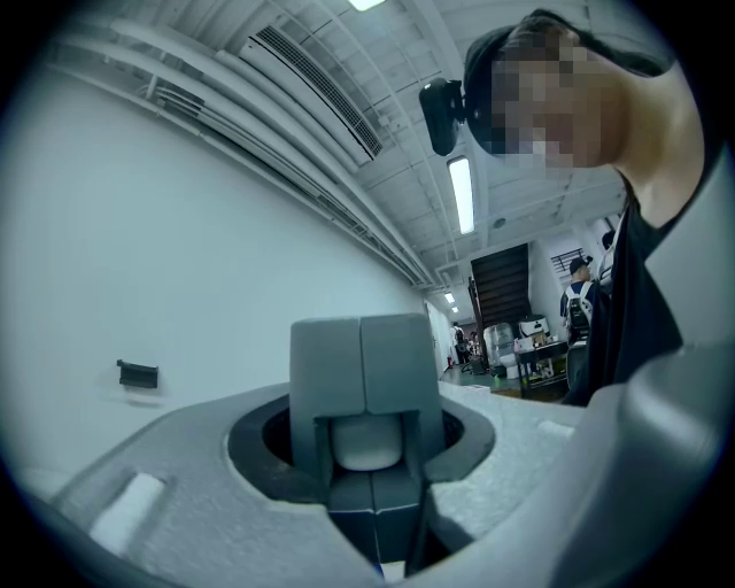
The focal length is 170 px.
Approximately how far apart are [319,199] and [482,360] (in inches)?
182.59

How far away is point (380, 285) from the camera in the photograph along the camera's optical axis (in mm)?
2477

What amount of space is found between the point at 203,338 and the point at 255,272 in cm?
49.7

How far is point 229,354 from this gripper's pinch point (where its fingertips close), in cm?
97.6

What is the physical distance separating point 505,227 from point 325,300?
3.219 metres

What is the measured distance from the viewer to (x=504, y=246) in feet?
8.648

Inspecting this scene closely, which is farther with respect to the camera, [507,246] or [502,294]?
[502,294]

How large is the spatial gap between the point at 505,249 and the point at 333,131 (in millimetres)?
3663

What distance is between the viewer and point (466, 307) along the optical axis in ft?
16.509

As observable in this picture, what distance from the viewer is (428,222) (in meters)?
2.378

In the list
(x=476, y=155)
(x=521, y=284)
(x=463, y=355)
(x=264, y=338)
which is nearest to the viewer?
(x=264, y=338)

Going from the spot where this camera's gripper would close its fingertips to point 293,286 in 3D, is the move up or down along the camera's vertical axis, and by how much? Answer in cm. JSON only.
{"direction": "up", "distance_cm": 8.7}

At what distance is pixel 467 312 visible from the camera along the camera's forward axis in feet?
17.470

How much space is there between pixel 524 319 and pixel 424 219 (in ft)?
9.944

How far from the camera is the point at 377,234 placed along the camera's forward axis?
78.72 inches

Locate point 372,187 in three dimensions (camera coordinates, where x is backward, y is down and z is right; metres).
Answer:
(-1.795, -1.172, 0.108)

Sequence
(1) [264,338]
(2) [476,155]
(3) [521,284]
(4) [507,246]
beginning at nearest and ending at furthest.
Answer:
(1) [264,338] < (2) [476,155] < (4) [507,246] < (3) [521,284]

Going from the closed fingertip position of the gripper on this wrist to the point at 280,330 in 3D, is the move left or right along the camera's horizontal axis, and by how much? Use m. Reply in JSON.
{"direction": "left", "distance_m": 0.535}

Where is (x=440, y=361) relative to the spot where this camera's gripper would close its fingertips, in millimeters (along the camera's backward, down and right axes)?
(-4007, 1771, 1998)

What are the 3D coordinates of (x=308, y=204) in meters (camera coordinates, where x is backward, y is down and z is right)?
(-1.446, -0.784, -0.497)

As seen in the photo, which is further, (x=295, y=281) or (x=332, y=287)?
(x=332, y=287)

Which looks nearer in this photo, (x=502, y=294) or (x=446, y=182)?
(x=446, y=182)

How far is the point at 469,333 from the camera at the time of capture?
5282mm

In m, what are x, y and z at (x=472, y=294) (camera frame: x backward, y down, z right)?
(-4.177, 0.091, 2.908)

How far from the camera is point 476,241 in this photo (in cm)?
283.6

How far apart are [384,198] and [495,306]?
3723 millimetres

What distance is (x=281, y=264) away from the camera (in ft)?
3.906
